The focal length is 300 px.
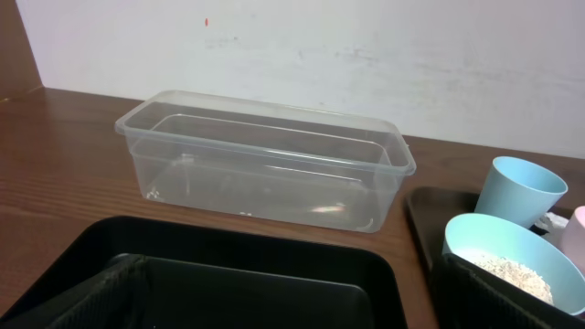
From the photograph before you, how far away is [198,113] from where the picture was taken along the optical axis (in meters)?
0.413

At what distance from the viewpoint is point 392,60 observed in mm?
549

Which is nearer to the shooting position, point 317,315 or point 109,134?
point 317,315

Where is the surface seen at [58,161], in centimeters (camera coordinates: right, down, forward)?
(-32.3, -0.5, 40.3)

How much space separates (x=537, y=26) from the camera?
507 mm

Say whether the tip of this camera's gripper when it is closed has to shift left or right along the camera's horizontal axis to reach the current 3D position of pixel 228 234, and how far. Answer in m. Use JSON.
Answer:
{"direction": "left", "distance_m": 0.060}

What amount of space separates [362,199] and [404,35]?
358 millimetres

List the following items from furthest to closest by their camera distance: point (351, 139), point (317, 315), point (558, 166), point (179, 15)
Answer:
point (558, 166) > point (179, 15) > point (351, 139) > point (317, 315)

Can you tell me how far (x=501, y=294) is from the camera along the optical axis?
70mm

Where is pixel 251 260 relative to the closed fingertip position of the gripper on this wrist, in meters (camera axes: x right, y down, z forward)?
(-0.040, 0.057, 0.188)

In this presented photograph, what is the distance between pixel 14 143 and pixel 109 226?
0.313 meters

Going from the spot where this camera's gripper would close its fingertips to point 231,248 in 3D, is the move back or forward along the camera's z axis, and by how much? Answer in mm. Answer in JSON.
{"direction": "forward", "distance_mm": 185}

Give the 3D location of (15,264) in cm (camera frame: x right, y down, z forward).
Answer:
(-25.1, 8.9, 26.4)

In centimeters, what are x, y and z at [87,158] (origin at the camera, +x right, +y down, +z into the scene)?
(-29.4, -0.9, 41.7)

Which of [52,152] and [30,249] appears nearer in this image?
[30,249]

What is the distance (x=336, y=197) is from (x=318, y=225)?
0.155ft

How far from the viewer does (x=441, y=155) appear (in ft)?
1.816

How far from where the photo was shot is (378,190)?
311mm

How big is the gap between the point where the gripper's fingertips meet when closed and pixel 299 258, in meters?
0.197

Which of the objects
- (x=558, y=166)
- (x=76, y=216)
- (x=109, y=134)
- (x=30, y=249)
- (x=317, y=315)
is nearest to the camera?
(x=317, y=315)

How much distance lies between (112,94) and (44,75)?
0.462 feet

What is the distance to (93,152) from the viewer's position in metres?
0.432

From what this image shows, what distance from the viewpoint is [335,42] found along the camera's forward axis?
1.767 ft

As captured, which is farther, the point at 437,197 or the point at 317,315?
the point at 437,197

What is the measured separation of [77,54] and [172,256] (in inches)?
20.82

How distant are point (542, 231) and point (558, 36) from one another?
38.0 centimetres

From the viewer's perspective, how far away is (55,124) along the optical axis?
1.601ft
